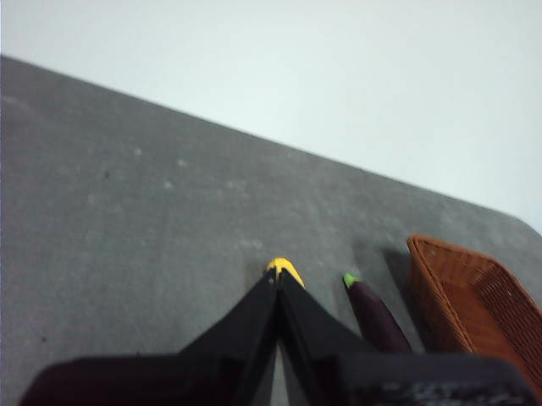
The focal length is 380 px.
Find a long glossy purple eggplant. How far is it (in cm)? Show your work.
Pixel: (381, 330)
Opposite edges: (359, 325), (386, 308)
Size in the image = √((386 - 359)² + (325 - 308)²) = 32 px
Physical size ≈ 3.9 cm
Distance from the camera = focal length · physical size / size in the image = 380 · 3.9 / 32 = 46.3 cm
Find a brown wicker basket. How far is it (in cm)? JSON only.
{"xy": [478, 310], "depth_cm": 58.7}
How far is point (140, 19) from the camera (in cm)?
62.5
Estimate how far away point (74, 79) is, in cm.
66.0
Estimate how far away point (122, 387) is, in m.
0.052
